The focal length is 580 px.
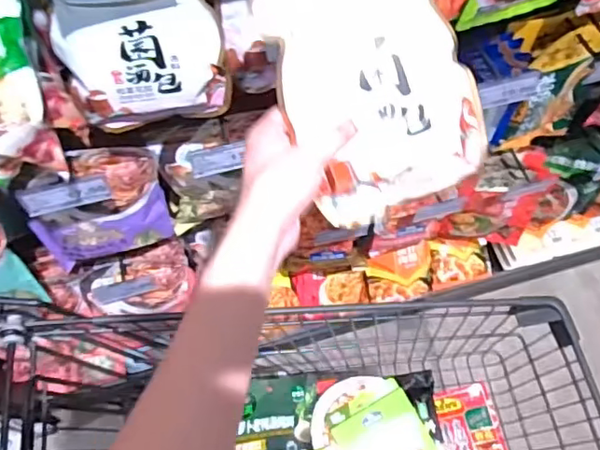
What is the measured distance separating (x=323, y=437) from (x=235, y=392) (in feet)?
2.08

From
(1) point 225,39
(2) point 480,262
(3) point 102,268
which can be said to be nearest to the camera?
(1) point 225,39

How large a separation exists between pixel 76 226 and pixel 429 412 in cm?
64.5

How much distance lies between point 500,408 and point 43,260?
2.805 feet

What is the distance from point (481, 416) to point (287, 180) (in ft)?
2.48

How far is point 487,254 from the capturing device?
146.9 cm

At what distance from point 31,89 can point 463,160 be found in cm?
38.8

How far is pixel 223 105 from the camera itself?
63.8cm

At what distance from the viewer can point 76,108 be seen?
1.990ft

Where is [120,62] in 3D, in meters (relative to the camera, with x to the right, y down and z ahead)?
(-0.170, -0.156, 0.542)

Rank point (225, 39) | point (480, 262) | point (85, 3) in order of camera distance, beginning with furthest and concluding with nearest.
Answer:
point (480, 262) → point (225, 39) → point (85, 3)

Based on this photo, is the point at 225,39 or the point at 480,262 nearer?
the point at 225,39

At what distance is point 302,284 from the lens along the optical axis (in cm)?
138.6

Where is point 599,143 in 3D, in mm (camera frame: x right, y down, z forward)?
(624, -172, 1184)

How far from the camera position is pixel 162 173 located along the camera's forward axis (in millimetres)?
807

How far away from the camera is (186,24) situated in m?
0.53

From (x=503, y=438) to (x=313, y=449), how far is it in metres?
0.32

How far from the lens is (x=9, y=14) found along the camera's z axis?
488 mm

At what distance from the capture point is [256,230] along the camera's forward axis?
1.410ft

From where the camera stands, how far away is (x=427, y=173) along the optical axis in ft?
1.64

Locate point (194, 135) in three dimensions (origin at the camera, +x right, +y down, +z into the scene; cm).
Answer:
(-14.1, -12.2, 77.2)

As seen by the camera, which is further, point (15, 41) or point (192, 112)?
point (192, 112)

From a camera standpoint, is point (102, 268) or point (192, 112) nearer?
point (192, 112)
